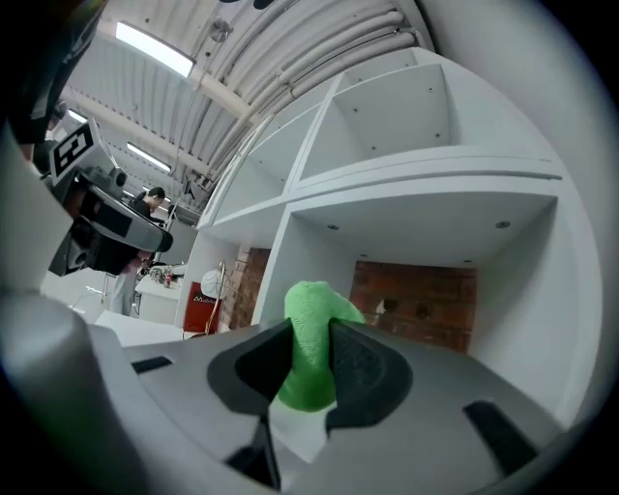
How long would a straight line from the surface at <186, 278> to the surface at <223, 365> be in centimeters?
80.5 cm
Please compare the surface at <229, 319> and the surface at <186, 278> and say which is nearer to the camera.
the surface at <186, 278>
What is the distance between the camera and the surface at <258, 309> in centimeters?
15.0 cm
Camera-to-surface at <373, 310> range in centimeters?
34.5 cm
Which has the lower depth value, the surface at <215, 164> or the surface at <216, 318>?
the surface at <216, 318>
